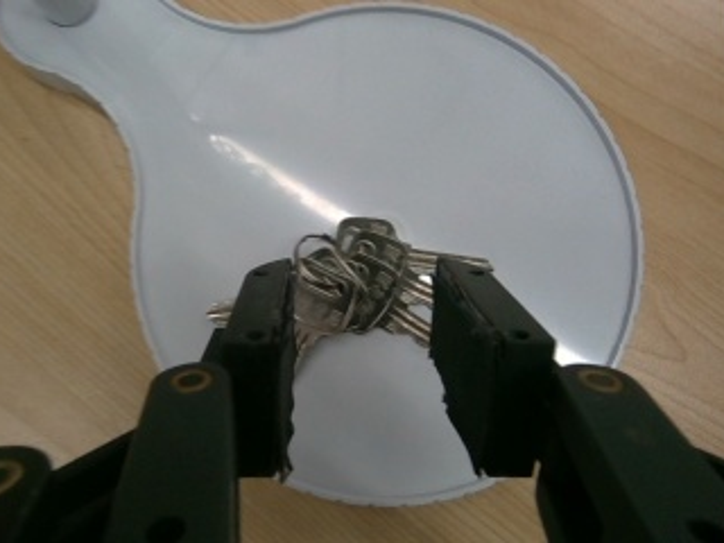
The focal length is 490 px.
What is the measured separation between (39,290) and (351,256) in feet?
0.383

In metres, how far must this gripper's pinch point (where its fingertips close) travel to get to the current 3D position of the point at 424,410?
0.064

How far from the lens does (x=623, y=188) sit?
175 mm

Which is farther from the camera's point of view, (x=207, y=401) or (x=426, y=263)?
(x=426, y=263)

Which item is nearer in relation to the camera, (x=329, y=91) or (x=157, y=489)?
(x=157, y=489)

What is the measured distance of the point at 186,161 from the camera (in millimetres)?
171

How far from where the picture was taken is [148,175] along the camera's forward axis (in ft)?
0.551

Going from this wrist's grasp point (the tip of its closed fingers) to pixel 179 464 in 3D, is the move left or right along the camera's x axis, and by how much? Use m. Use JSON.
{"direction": "left", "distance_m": 0.020}

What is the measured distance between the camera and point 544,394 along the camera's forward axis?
7.7 centimetres

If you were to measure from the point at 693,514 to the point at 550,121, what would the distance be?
0.497ft

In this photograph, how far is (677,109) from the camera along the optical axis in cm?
18.7

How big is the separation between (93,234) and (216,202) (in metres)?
0.049

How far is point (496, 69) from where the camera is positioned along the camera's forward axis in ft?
0.586

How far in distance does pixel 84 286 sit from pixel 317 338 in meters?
0.089

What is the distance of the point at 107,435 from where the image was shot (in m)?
0.167

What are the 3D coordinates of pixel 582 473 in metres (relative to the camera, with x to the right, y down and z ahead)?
(0.027, 0.025, 0.062)

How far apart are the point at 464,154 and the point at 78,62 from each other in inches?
5.65

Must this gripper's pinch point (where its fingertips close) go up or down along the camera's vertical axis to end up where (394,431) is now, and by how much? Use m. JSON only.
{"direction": "down", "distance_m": 0.045}

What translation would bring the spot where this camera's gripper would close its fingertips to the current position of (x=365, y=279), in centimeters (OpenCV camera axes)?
(0.1, -0.4, 4.5)

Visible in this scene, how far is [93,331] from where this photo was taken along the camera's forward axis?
0.171 meters

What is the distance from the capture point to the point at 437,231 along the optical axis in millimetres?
172

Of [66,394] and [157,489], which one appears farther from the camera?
[66,394]

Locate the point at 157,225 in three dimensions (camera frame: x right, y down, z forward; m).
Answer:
(-0.071, -0.016, 0.166)

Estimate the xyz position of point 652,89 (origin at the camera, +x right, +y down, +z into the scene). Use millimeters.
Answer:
(106, -67, 188)

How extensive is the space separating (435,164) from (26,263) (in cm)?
15.5
